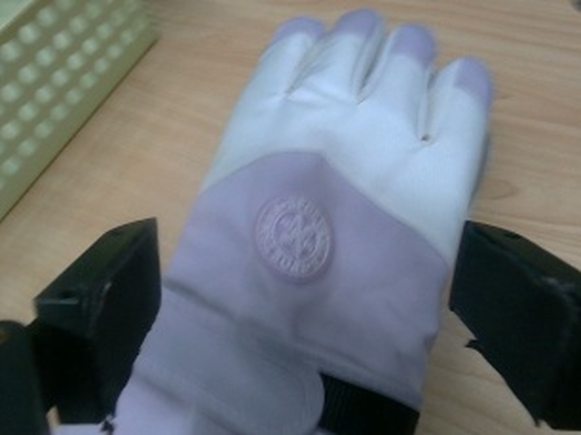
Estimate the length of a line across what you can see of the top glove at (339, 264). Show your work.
Real size ~ 9.1 cm
Endpoints: (194, 211), (440, 301)
Size in the image = sqrt((440 - 194)**2 + (301 - 211)**2) = 262 px
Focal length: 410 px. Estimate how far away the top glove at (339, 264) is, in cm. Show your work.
Distance from the camera = focal length * real size / size in the image = 410 * 9.1 / 262 = 14.2 cm
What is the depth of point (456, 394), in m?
0.170
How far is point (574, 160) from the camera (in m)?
0.212
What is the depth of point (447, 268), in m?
0.133
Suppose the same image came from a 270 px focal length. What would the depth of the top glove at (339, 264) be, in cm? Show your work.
Distance from the camera = focal length * real size / size in the image = 270 * 9.1 / 262 = 9.4 cm
